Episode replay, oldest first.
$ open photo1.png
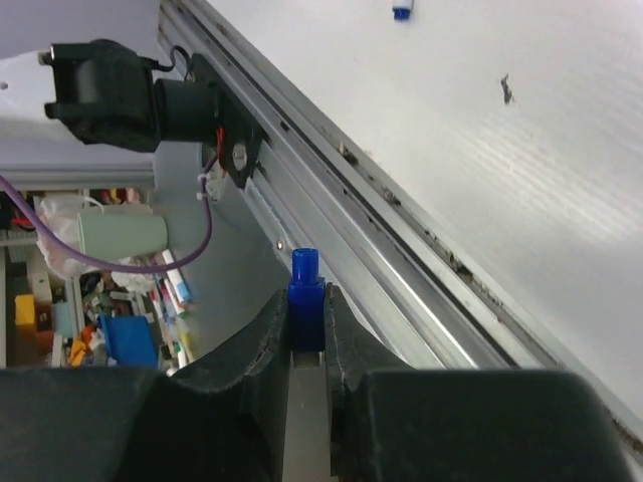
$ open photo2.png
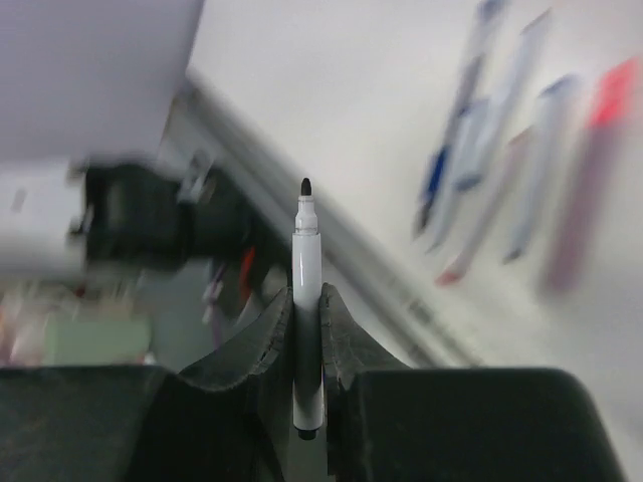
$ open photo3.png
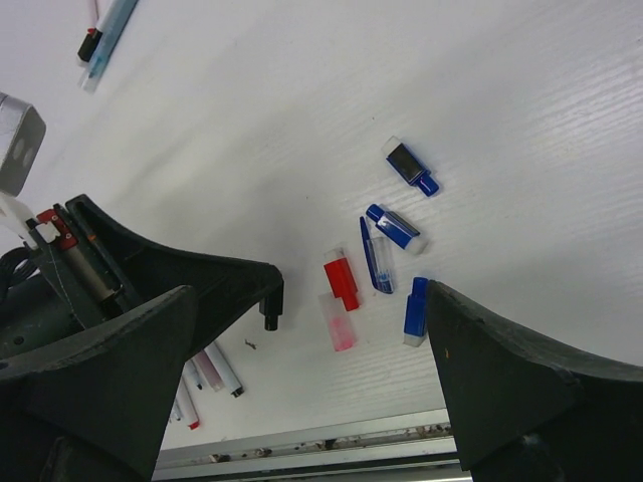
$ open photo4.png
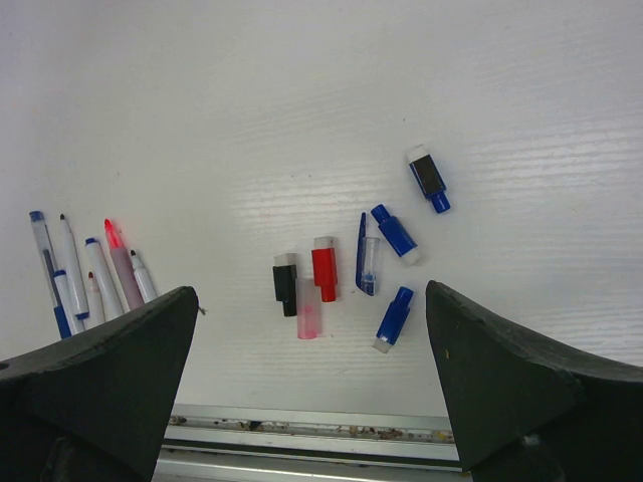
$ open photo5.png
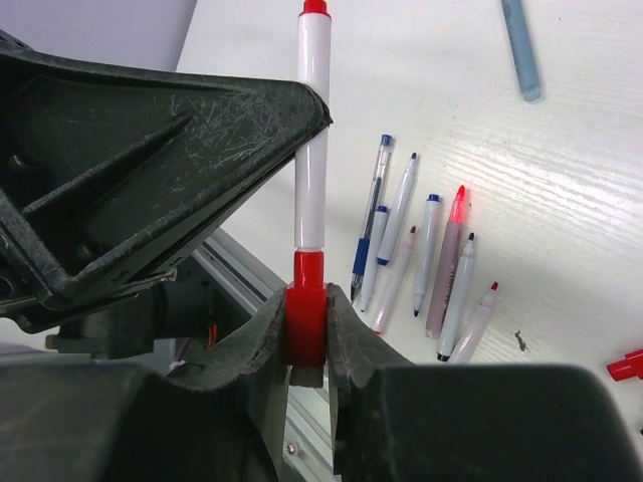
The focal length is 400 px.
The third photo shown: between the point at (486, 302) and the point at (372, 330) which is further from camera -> point at (372, 330)
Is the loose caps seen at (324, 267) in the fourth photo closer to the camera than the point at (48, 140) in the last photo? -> No.
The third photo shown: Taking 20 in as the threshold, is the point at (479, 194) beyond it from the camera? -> No.
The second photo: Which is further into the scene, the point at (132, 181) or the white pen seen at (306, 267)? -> point at (132, 181)
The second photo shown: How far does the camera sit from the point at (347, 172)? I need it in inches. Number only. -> 11.6
